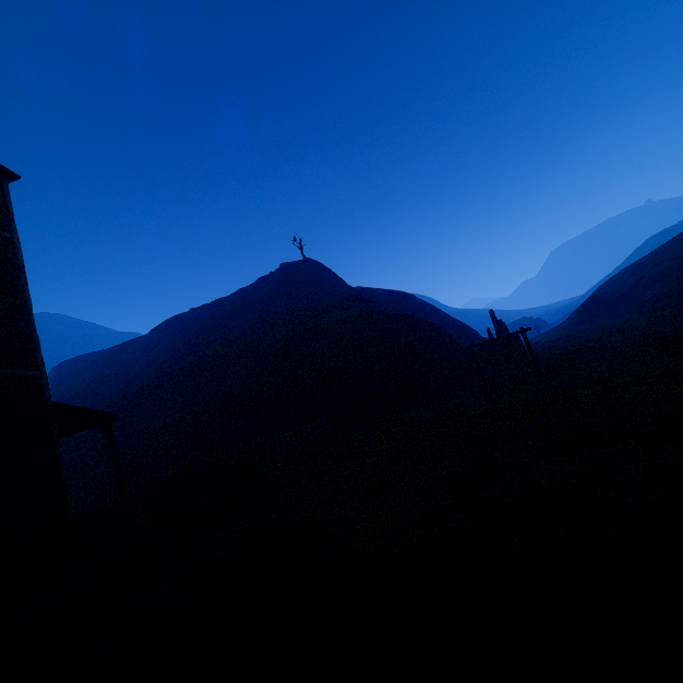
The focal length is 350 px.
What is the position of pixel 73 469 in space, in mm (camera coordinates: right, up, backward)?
(-16726, -7986, -21799)

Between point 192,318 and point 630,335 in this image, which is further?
point 192,318

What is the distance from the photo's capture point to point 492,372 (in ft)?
70.9

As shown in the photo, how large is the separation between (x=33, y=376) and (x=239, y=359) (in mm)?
17232

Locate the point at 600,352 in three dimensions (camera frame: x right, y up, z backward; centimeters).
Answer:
(1234, -53, -1667)

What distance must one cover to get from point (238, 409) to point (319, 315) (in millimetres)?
13455

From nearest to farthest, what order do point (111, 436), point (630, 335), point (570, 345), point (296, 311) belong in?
point (111, 436) < point (630, 335) < point (570, 345) < point (296, 311)

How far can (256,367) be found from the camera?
25353 mm

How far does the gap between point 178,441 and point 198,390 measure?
30.7 ft

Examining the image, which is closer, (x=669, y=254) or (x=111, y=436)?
(x=111, y=436)

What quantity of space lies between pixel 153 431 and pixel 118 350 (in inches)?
1727

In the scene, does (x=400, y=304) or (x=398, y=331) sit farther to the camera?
(x=400, y=304)

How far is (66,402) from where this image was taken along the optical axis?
4282 cm

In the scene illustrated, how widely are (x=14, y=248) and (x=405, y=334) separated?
19947mm

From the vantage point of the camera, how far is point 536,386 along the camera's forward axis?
1310 cm

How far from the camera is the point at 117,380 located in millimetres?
45097

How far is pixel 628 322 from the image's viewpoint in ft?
90.8

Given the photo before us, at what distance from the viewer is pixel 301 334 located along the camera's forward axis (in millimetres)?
25612

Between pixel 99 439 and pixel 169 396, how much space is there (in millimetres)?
5360

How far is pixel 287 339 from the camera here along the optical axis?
25799 millimetres

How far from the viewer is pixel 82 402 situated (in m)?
41.5

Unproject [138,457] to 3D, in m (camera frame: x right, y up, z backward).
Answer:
(-11.52, -6.56, -19.77)

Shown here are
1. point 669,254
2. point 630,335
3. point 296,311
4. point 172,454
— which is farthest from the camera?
point 669,254
